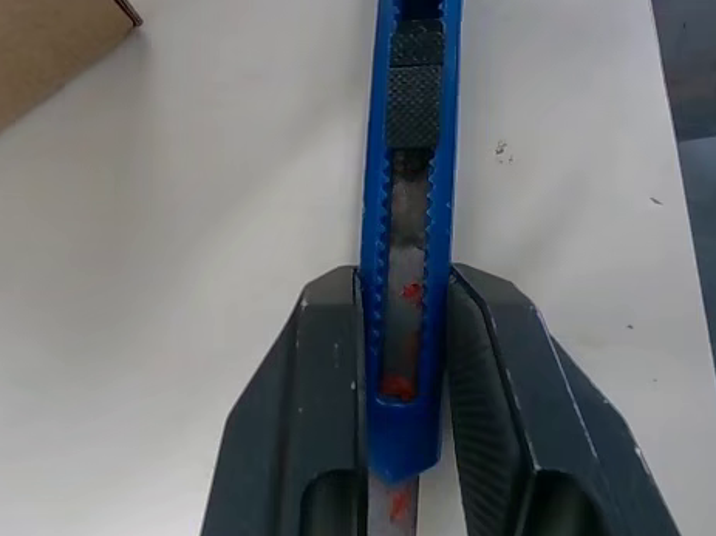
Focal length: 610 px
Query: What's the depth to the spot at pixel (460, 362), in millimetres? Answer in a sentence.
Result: The estimated depth of the spot at pixel (460, 362) from the camera is 81 millimetres.
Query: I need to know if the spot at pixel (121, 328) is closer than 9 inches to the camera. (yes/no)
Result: Yes.
